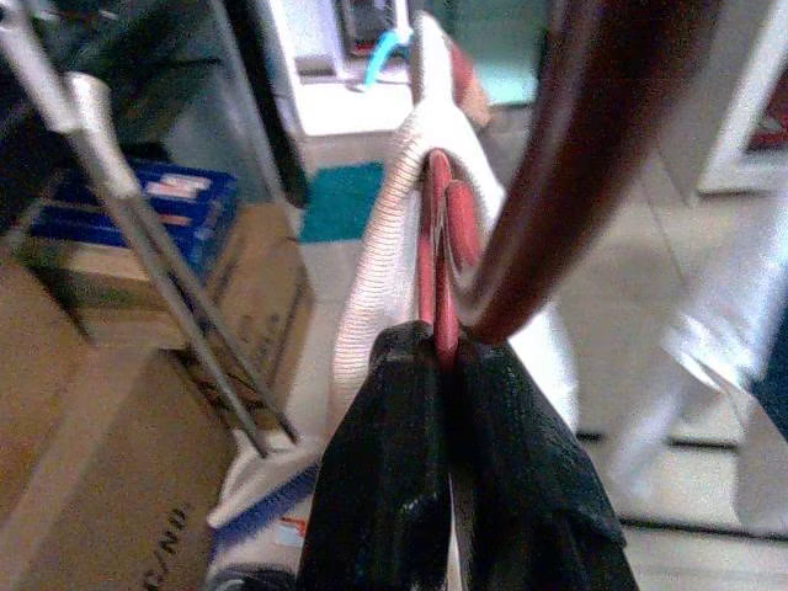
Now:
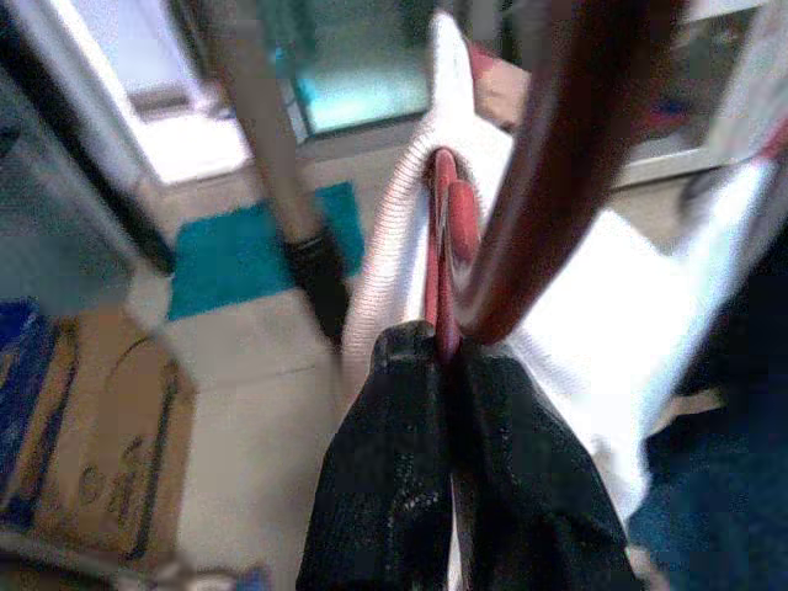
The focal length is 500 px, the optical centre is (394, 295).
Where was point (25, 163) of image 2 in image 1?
[220, 87]
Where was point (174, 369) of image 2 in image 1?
[304, 274]
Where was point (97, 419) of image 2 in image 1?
[255, 285]
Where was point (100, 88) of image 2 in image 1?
[279, 39]
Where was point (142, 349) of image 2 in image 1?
[288, 246]
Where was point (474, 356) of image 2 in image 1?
on the gripper
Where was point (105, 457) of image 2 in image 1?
[255, 316]
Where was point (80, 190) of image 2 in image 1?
[252, 117]
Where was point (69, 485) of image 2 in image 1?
[234, 323]
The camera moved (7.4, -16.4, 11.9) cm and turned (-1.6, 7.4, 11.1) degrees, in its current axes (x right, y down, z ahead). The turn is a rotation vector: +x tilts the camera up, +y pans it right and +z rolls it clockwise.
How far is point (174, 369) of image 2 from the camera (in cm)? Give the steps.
In image 1: (304, 274)
Lens distortion: small
Corrected for the turn = (304, 274) rotated by (1.6, -7.4, -11.1) degrees = (232, 284)
Parallax in y = 284 − 369 = -85 px
Pixels from centre = 284 − 295 = -11 px
Depth = (focal length × move down − pixels from centre × move ahead) / parallax = (500 × (-16.4) − (-11) × 11.9) / (-85) = (-8200 − (-130.9)) / (-85) = -8069.1 / (-85) = 94.9 cm
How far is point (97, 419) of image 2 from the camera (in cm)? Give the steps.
In image 1: (255, 285)
Lens distortion: small
Corrected for the turn = (255, 285) rotated by (1.6, -7.4, -11.1) degrees = (182, 305)
Parallax in y = 305 − 419 = -114 px
Pixels from centre = 305 − 295 = 10 px
Depth = (focal length × move down − pixels from centre × move ahead) / parallax = (500 × (-16.4) − 10 × 11.9) / (-114) = (-8200 − 119) / (-114) = -8319 / (-114) = 73.0 cm
